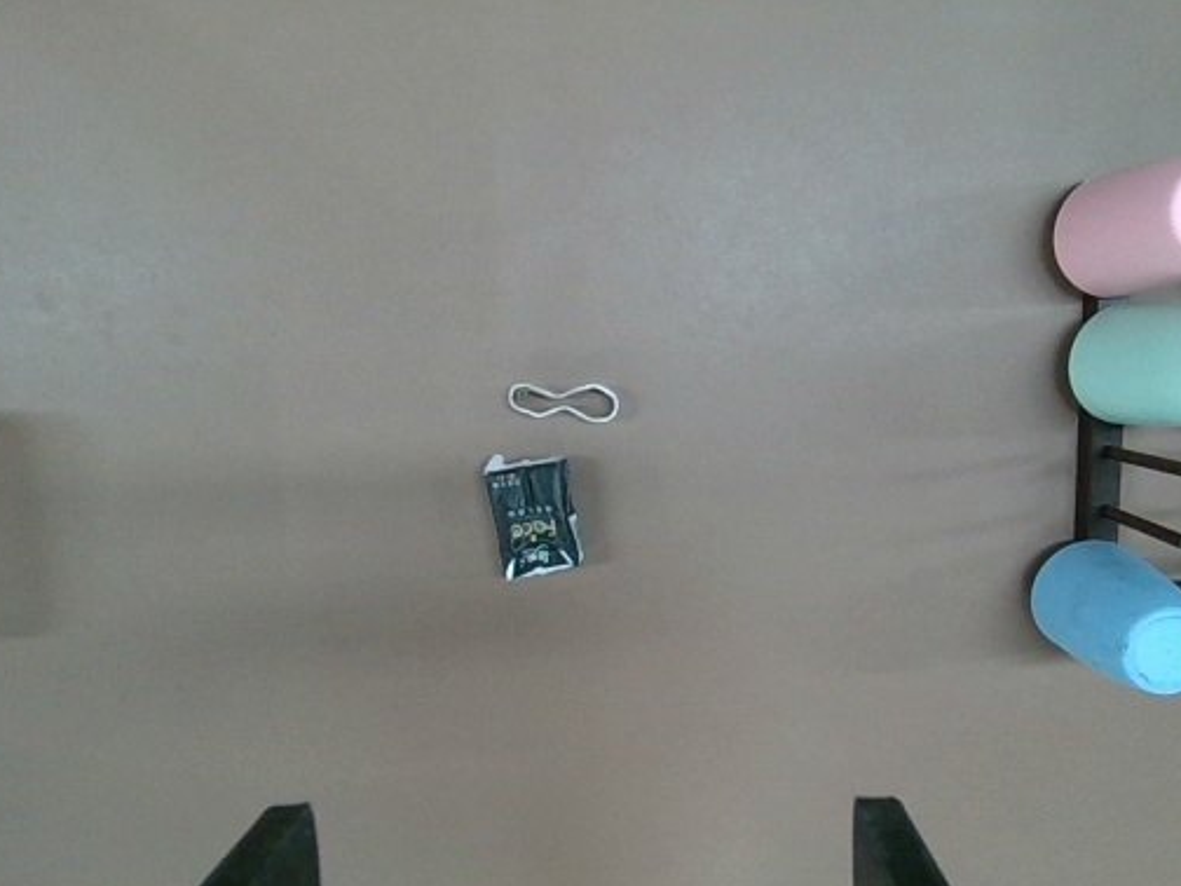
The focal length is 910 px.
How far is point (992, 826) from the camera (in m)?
0.649
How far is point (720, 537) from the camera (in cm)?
61.6
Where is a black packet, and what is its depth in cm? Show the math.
Pixel: (533, 519)
Edges: (523, 459), (545, 574)
Size in pixels = √((545 − 523)² + (574 − 459)²) = 117 px
Real size ≈ 7.6 cm
Distance from the camera = focal length × real size ÷ size in pixels = 910 × 7.6 ÷ 117 = 59.1 cm
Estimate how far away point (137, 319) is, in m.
0.593
